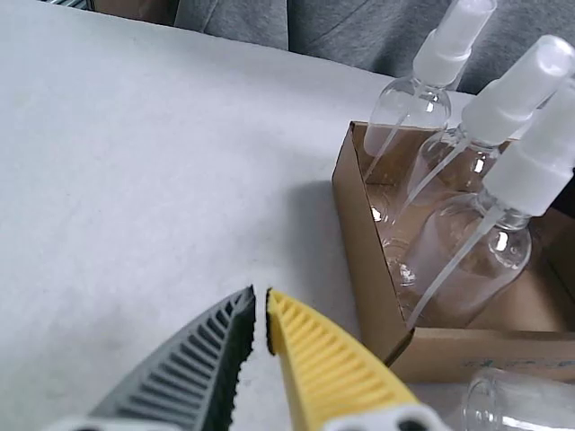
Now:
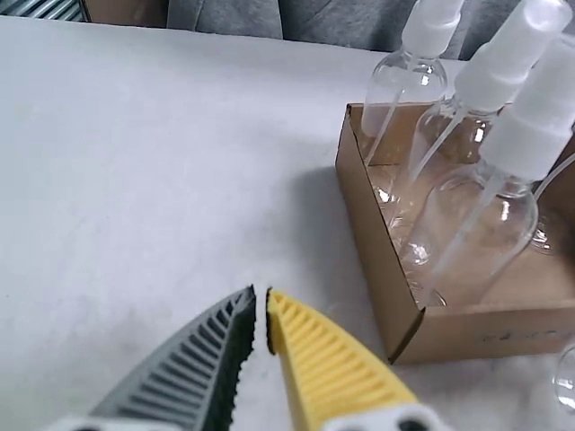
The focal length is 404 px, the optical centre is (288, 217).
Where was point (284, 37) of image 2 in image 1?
[289, 50]
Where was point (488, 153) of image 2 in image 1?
[491, 184]
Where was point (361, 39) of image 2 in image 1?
[365, 64]
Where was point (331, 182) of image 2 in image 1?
[326, 197]
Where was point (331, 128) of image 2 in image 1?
[331, 144]
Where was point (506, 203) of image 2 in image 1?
[502, 234]
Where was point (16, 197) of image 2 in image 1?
[8, 180]
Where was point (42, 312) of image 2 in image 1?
[26, 299]
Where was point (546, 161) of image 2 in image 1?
[546, 198]
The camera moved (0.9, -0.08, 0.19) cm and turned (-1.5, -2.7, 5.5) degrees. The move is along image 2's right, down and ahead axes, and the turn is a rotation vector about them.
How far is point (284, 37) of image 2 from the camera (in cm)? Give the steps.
Same point in image 1: (289, 50)
Lens distortion: small
Corrected for the turn = (289, 50) rotated by (1.5, 2.7, -5.5) degrees = (291, 37)
Shift in x = 291 − 284 = 7 px, too small to triangulate
Estimated depth ≈ 45.8 cm
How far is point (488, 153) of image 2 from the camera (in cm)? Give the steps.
Same point in image 1: (491, 184)
Lens distortion: small
Corrected for the turn = (491, 184) rotated by (1.5, 2.7, -5.5) degrees = (511, 152)
Shift in x = 511 − 488 = 23 px
Pixels from centre = 511 − 288 = 223 px
Depth = (focal length × move right − pixels from centre × move ahead) ÷ shift = (404 × 0.9 − 223 × 0.19) ÷ 23 = (363.6 − 42.37) ÷ 23 = 321.23 ÷ 23 = 14.0 cm
